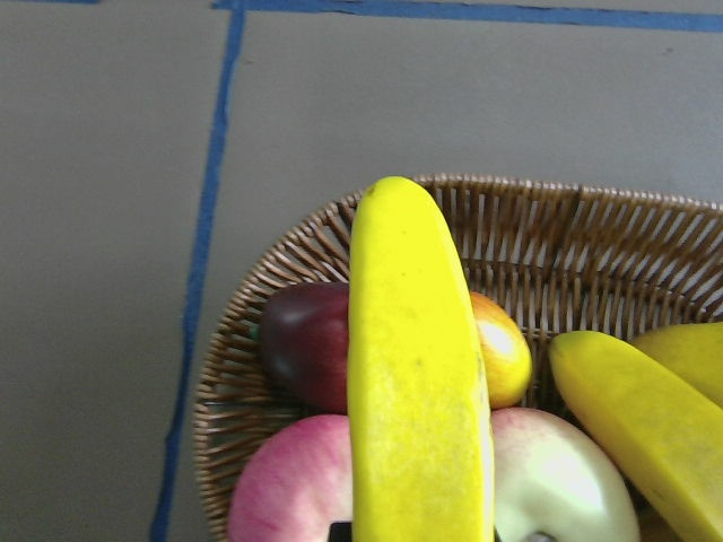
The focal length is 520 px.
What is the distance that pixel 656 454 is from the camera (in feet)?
0.604

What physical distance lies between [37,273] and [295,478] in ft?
0.711

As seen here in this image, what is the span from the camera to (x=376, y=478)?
4.64 inches

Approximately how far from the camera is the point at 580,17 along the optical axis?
286 mm

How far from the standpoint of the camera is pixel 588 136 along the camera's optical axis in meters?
0.278

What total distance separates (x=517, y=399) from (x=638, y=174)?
0.453ft

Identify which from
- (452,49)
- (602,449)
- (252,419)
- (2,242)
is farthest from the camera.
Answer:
(2,242)

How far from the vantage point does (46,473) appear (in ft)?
0.962

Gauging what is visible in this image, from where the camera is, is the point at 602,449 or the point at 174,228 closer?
the point at 602,449

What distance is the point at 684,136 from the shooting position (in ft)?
0.893

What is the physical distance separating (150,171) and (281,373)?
0.513ft

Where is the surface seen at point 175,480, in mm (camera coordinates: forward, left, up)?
(284, 102, -115)

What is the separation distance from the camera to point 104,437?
292 mm

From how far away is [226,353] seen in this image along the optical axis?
0.808ft

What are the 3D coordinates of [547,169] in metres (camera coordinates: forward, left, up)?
(0.279, -0.098, 0.053)

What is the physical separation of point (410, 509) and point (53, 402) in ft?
0.863

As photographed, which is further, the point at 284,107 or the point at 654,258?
the point at 284,107

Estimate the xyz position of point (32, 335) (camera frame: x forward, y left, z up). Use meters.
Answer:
(0.305, 0.193, -0.039)

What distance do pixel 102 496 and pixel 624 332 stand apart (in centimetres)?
29.0

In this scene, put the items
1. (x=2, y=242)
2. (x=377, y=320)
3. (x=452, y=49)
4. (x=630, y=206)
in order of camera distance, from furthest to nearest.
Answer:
(x=2, y=242)
(x=452, y=49)
(x=630, y=206)
(x=377, y=320)

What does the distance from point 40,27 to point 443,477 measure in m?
0.365

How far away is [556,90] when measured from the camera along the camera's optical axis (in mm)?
283

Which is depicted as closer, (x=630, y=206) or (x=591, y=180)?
(x=630, y=206)
